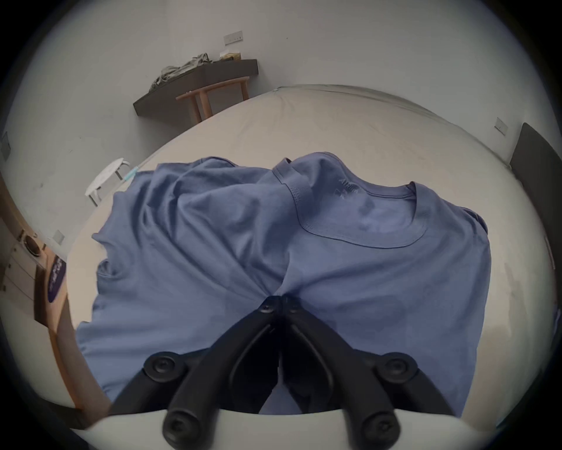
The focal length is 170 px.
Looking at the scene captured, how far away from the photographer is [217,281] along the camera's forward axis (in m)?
0.12

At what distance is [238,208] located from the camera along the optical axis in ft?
0.46

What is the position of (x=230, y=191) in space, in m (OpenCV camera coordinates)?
(-0.046, -0.031, 0.145)

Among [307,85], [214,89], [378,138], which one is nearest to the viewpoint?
[378,138]

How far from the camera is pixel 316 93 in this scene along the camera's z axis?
631mm

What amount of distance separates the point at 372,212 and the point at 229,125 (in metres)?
0.39

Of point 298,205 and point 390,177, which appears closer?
point 298,205

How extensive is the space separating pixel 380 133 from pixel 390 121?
0.16 meters

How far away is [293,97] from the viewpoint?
0.55 meters

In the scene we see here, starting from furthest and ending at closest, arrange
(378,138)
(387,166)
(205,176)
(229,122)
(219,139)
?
1. (229,122)
2. (219,139)
3. (378,138)
4. (387,166)
5. (205,176)

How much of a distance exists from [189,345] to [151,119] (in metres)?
1.85

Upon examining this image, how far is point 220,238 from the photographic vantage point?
0.458ft

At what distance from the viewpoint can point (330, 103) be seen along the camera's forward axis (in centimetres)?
46.2

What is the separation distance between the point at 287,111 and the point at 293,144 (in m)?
0.24

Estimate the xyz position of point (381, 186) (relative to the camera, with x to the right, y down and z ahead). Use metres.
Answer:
(0.119, -0.047, 0.171)

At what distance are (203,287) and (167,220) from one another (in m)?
0.09

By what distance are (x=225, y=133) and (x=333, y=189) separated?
303 mm

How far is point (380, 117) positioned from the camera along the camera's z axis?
37.3 centimetres

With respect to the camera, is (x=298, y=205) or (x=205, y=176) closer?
(x=298, y=205)

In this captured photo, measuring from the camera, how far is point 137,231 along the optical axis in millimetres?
159

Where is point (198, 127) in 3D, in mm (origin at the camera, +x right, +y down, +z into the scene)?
(-257, -305, 415)

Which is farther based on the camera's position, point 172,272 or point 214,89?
point 214,89

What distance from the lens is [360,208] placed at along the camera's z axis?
15.1 centimetres
